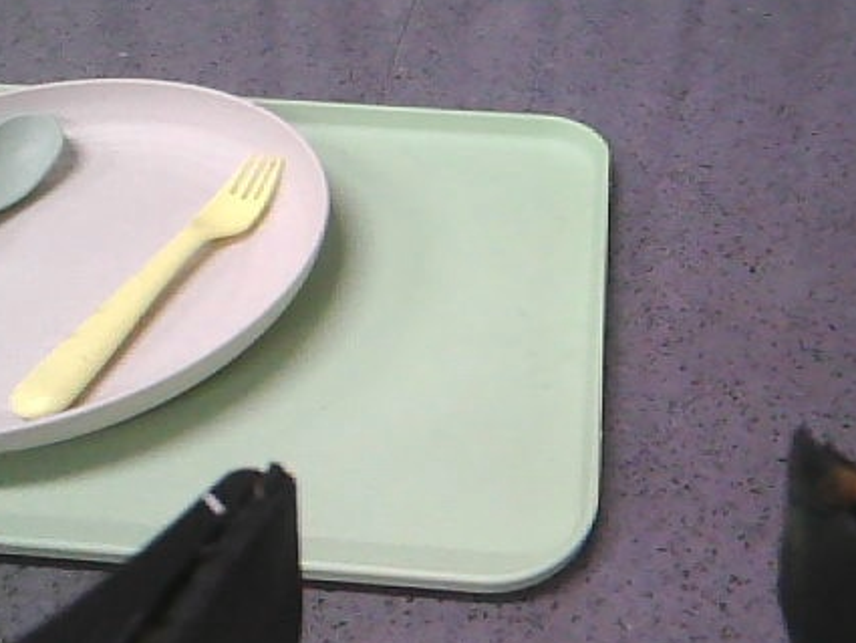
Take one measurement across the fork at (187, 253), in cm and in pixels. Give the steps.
Real size ≈ 15.6 cm
Opposite edges: (22, 416), (282, 161)
Apparent size = √((282 - 22)² + (416 - 161)²) = 364 px
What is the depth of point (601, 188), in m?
0.46
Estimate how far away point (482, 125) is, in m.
0.50
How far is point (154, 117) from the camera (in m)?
0.48
